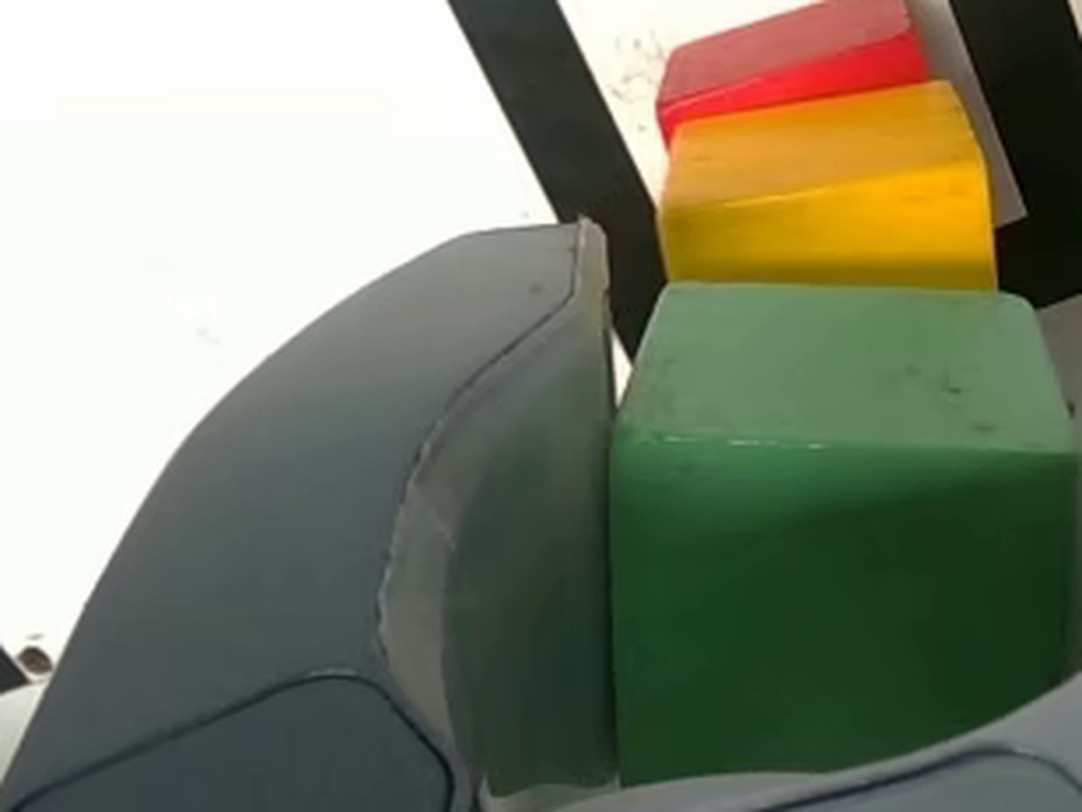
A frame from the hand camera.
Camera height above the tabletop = 241 mm
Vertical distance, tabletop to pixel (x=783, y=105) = 42 mm
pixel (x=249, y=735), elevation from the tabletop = 187 mm
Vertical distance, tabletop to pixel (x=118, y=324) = 0 mm
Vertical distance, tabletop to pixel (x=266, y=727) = 187 mm
